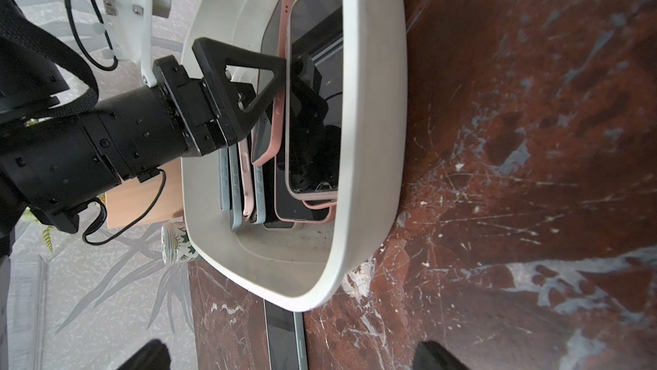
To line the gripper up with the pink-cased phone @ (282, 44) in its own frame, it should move 1 cm to the left and 10 cm up.
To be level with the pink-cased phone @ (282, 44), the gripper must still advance 19 cm.
